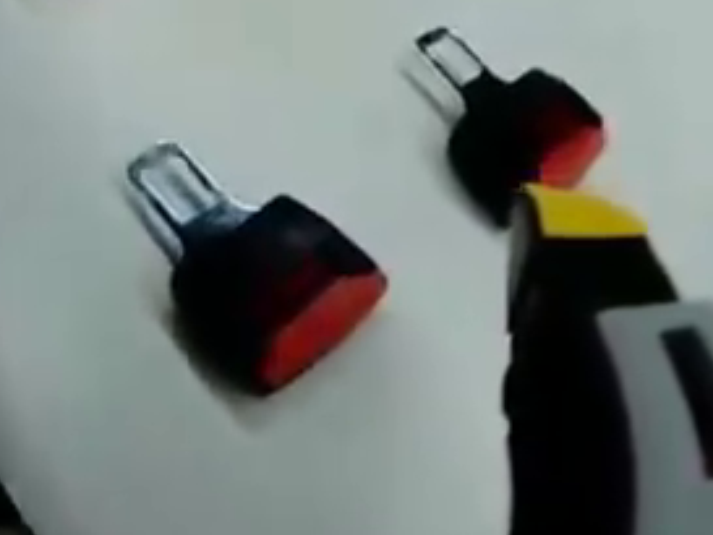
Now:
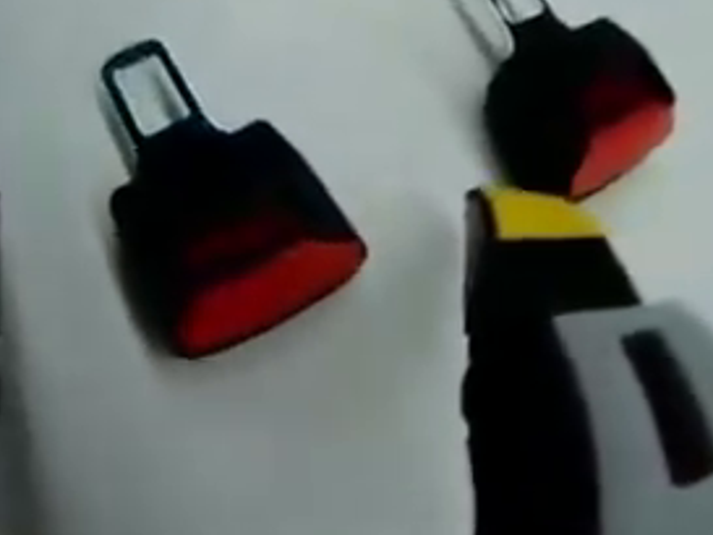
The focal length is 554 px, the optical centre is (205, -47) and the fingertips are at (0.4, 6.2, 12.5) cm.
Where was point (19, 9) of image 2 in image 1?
[28, 121]
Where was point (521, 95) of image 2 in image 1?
[478, 143]
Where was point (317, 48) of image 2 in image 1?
[302, 129]
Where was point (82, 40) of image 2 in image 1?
[93, 143]
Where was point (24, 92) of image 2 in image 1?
[54, 197]
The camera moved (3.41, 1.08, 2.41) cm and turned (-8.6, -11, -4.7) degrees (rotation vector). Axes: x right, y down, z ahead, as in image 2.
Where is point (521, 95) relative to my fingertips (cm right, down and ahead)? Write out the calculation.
Match in image 1: (478, 143)
Lens distortion: large, but it mostly cancels out here
Corrected for the turn = (478, 143) rotated by (8.6, 11, 4.7) degrees = (594, 98)
Shift in x = 594 - 521 = 73 px
Pixels from centre = 594 - 205 = 389 px
Depth = (focal length * move right - pixels from centre * move ahead) / shift = (554 * 3.41 - 389 * 2.41) / 73 = (1889.14 - 937.49) / 73 = 951.65 / 73 = 13.0 cm
Right of the camera ≈ 8.6 cm
Down from the camera ≈ 3.9 cm
Offset = (right, down, depth) - fingertips = (8.6, 3.9, 13.0) - (0.4, 6.2, 12.5) = (8.2, -2.3, 0.5) cm
Between the fingers? no
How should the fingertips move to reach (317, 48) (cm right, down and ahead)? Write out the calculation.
Match in image 1: (302, 129)
Lens distortion: small
Corrected for the turn = (302, 129) rotated by (8.6, 11, 4.7) degrees = (399, 59)
Shift in x = 399 - 317 = 82 px
Pixels from centre = 399 - 205 = 194 px
Depth = (focal length * move right - pixels from centre * move ahead) / shift = (554 * 3.41 - 194 * 2.41) / 82 = (1889.14 - 467.54) / 82 = 1421.6 / 82 = 17.3 cm
Right of the camera = (x - centre x) * depth / focal length = (317 - 205) * 17.3 / 554 = 3.5 cm
Down from the camera = (y - centre y) * depth / focal length = (48 - (-47)) * 17.3 / 554 = 3.0 cm
Offset = (right, down, depth) - fingertips = (3.5, 3.0, 17.3) - (0.4, 6.2, 12.5) = (3.1, -3.2, 4.8) cm
Between the fingers? no
